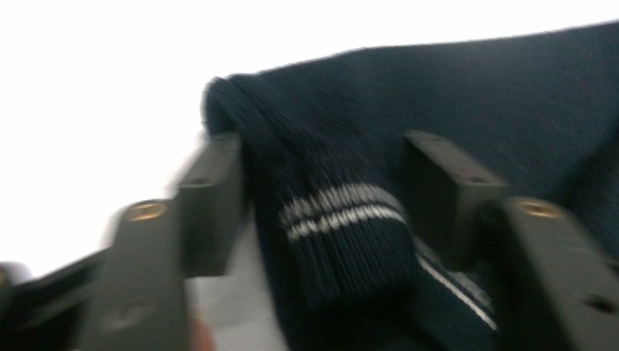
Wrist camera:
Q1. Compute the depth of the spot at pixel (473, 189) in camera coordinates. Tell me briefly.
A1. The spot at pixel (473, 189) sits 7.8 cm from the camera.

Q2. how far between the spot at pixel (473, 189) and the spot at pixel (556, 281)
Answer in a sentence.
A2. Taking depth into account, the spot at pixel (473, 189) and the spot at pixel (556, 281) are 2.7 cm apart.

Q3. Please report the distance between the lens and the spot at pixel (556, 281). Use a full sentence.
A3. The camera's distance to the spot at pixel (556, 281) comes out to 5.7 cm.

